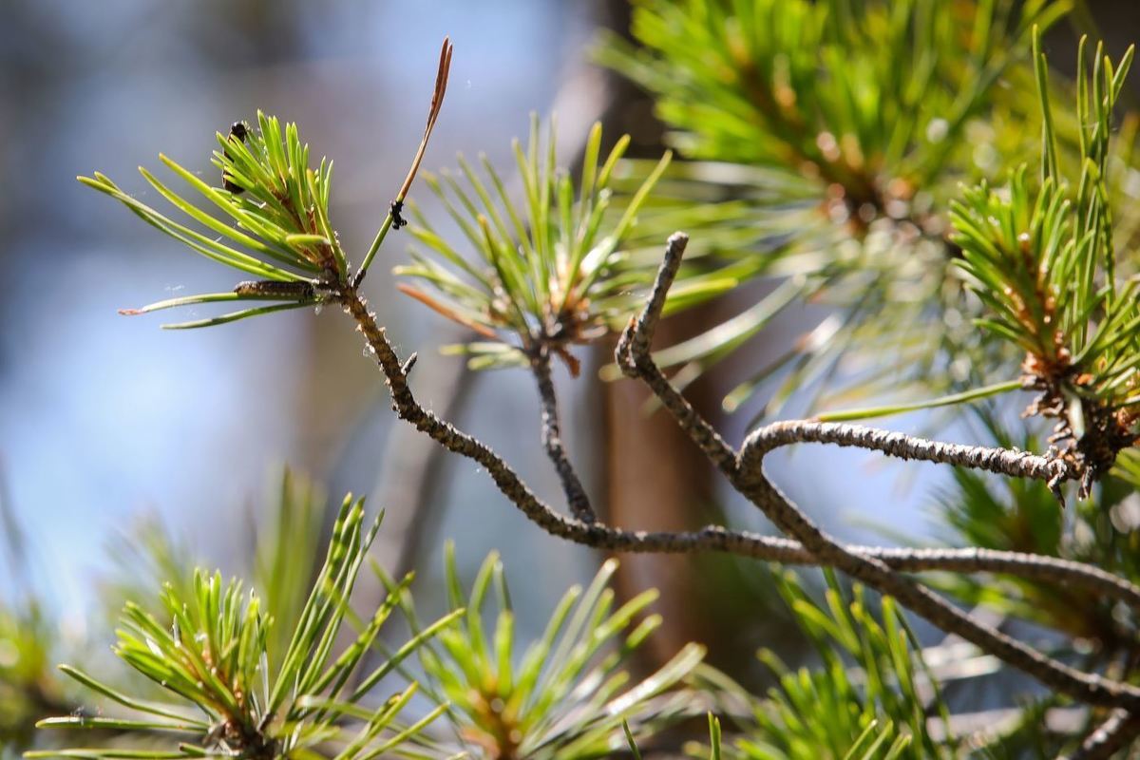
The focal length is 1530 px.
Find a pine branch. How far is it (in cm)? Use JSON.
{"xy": [555, 438], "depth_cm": 38.1}
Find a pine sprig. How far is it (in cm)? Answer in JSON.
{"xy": [266, 217], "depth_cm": 33.5}
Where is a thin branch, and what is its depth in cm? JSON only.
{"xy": [904, 449], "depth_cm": 31.5}
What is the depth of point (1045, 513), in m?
0.489
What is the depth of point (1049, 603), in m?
0.494
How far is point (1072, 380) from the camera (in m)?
0.346
